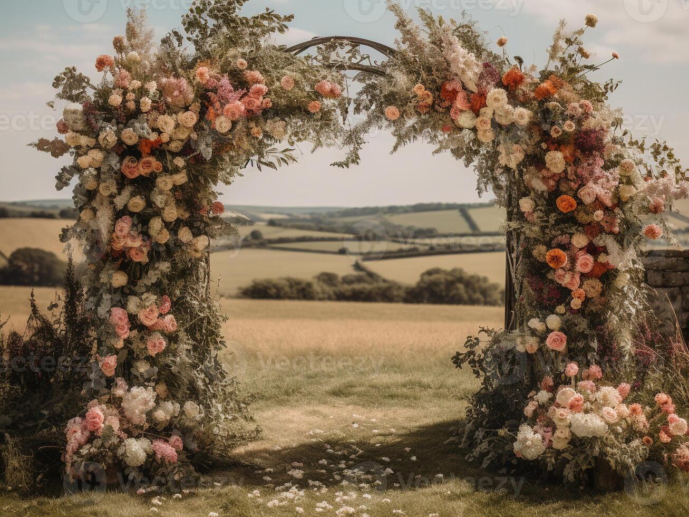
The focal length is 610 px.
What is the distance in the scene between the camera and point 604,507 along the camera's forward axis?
4.44 meters

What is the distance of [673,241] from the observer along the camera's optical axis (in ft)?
16.7

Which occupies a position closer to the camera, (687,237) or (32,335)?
(32,335)

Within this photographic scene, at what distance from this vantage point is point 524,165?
5.33 metres

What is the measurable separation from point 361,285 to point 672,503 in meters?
23.9

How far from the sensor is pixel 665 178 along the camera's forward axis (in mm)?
5081

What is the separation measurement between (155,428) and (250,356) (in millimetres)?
5162

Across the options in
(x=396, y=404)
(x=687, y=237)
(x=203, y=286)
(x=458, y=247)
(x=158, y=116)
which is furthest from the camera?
(x=458, y=247)

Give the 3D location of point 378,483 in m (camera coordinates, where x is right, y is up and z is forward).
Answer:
(0.28, -1.84, 5.04)

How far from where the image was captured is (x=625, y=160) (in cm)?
497

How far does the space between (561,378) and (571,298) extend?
679 mm

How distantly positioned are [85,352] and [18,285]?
14.7 m

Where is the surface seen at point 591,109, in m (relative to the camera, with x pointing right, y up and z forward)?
(2.00, 1.21, 5.01)

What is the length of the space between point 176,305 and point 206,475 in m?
1.46

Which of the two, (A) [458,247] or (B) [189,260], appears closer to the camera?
(B) [189,260]

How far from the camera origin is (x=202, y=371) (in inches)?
213

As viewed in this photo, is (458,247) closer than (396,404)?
No

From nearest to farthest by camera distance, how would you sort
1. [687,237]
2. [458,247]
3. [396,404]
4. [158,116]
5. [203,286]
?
[158,116] → [203,286] → [396,404] → [687,237] → [458,247]

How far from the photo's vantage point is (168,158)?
4.91 metres

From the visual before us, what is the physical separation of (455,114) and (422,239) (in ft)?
89.4

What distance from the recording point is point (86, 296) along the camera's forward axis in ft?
19.3

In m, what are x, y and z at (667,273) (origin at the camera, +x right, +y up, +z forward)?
(4.12, -0.19, 7.92)

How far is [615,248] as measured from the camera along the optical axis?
4.93 m
